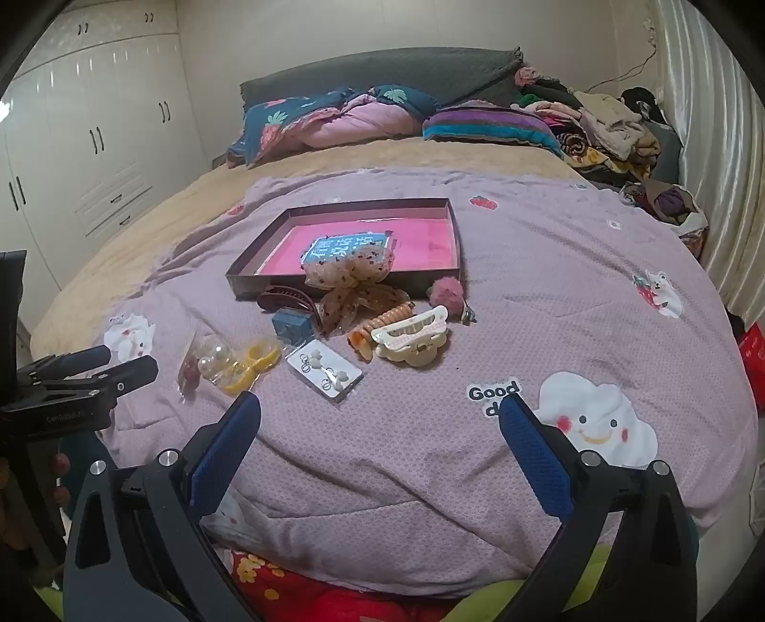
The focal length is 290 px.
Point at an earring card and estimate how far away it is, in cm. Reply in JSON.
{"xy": [325, 373], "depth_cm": 27.3}
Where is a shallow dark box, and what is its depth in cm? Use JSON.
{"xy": [249, 283], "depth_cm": 36.7}
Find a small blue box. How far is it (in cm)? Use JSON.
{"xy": [292, 326], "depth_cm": 29.9}
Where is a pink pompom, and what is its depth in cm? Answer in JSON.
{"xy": [447, 292], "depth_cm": 30.4}
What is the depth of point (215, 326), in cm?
35.2
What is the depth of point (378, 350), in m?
0.288
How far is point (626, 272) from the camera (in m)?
0.329
